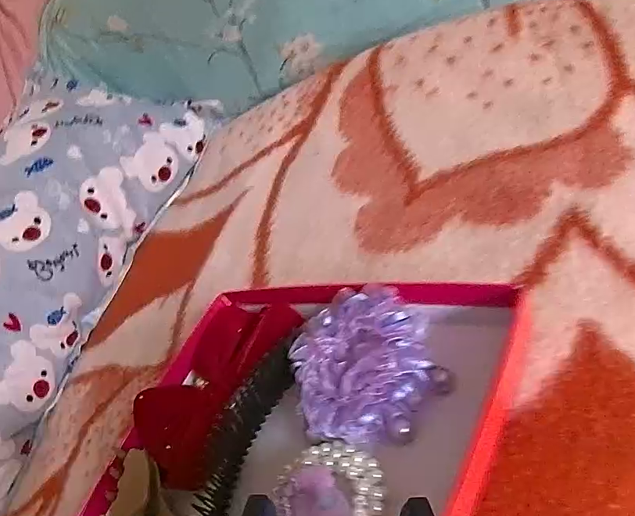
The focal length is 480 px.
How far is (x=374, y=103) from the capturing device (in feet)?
1.37

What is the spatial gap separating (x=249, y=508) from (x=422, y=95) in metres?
0.36

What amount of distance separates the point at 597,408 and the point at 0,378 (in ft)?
1.56

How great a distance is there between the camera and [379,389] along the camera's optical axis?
199 mm

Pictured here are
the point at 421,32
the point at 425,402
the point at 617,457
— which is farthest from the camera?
the point at 421,32

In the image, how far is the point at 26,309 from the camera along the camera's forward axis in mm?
411

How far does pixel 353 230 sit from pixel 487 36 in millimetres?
200

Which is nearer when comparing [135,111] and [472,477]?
[472,477]

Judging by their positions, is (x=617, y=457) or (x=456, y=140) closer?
(x=617, y=457)

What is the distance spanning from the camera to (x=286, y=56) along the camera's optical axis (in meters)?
0.49

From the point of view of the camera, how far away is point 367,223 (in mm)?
337

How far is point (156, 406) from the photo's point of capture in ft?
0.91

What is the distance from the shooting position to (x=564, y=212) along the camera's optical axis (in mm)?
254

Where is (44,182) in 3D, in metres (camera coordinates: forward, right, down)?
(0.460, -0.291, -0.099)

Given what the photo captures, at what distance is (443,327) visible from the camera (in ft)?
0.75

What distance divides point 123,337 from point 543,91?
1.377ft

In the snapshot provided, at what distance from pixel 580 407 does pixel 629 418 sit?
0.02 metres

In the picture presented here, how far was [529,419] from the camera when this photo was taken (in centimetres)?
18.0

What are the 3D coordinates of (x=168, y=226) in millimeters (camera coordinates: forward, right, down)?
(537, -169, -42)

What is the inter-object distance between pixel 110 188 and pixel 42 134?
0.383ft

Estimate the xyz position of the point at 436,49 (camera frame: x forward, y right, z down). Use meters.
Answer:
(0.377, 0.097, -0.183)

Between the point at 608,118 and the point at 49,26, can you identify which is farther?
the point at 49,26

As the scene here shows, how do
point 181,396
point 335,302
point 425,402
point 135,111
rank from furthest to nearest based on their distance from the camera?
1. point 135,111
2. point 181,396
3. point 335,302
4. point 425,402
